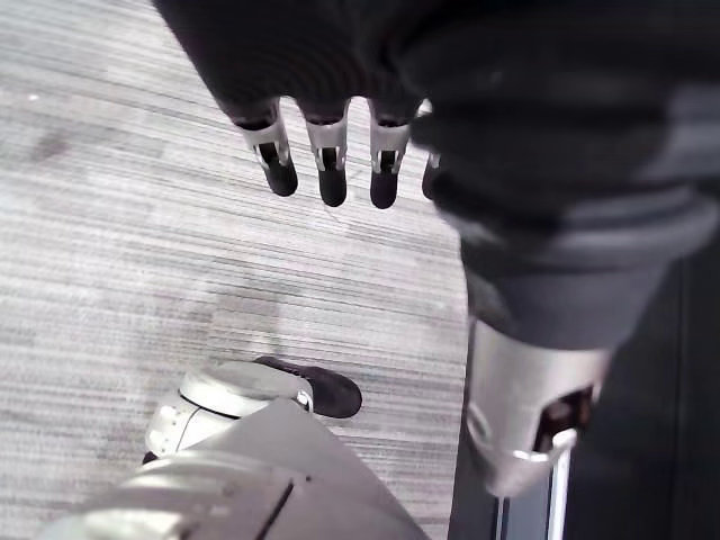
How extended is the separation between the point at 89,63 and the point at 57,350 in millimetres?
445

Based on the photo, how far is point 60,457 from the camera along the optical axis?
18.66 inches

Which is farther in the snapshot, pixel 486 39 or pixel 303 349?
pixel 303 349

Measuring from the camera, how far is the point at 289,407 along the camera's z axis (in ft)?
0.844

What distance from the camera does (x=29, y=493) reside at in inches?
18.09

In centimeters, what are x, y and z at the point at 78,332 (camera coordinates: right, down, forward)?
(-42.6, 7.6, 49.7)

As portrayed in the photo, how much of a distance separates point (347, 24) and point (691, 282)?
0.737 m

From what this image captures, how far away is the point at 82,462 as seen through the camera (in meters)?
0.479

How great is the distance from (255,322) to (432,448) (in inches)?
14.51

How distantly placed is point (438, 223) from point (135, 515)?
594 millimetres

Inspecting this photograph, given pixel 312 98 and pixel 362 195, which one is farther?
pixel 362 195

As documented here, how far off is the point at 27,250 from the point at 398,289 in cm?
56.6

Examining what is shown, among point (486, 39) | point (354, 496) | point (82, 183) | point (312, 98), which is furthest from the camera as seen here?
point (82, 183)

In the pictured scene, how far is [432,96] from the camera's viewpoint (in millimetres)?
61

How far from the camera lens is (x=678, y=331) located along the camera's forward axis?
1.814 feet

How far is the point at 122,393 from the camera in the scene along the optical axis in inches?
19.74

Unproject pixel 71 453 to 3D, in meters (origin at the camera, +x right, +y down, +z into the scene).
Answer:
(-0.422, 0.246, 0.478)

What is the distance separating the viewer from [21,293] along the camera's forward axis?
486 mm

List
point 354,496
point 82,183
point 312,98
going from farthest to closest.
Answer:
point 82,183 > point 354,496 > point 312,98

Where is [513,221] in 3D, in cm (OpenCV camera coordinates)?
(2.6, -1.1, 6.1)

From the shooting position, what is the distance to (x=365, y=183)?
0.623 metres

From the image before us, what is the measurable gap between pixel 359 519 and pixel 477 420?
10.4cm

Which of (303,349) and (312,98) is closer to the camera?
(312,98)
